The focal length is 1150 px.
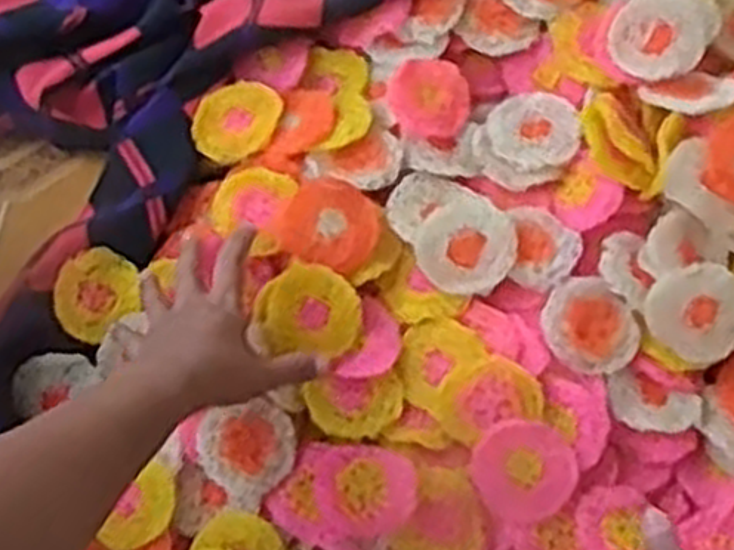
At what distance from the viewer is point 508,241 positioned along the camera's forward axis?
0.779 metres

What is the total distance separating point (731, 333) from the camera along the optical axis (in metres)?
0.761

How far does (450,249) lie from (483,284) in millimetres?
32

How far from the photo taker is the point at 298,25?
817 millimetres

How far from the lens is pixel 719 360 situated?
0.779 m

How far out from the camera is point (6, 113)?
2.745 ft

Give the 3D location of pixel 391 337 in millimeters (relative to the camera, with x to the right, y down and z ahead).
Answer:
(14, 42, 773)

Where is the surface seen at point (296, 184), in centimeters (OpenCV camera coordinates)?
(-5.0, -6.3, 78.8)

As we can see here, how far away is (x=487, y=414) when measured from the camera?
2.432ft

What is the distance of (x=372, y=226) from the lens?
0.782 metres

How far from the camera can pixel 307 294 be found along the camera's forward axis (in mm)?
760

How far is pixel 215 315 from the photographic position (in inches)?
26.24

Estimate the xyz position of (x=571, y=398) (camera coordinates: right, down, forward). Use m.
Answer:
(0.127, 0.078, 0.750)

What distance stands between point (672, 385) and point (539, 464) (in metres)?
0.112
